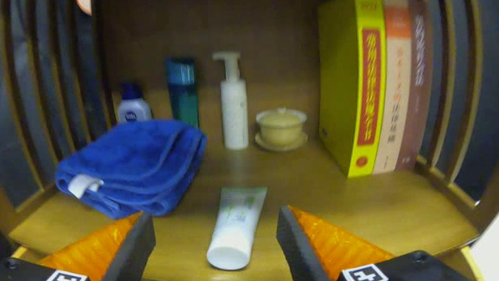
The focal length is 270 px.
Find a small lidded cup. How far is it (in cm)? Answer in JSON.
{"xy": [281, 126], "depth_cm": 41.6}
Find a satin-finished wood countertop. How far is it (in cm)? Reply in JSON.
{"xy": [378, 207], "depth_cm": 25.0}
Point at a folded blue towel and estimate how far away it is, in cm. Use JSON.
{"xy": [136, 167], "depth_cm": 28.8}
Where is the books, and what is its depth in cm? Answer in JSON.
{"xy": [374, 82], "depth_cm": 28.5}
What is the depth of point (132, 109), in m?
0.47
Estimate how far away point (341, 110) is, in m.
0.36
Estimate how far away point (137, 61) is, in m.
0.49
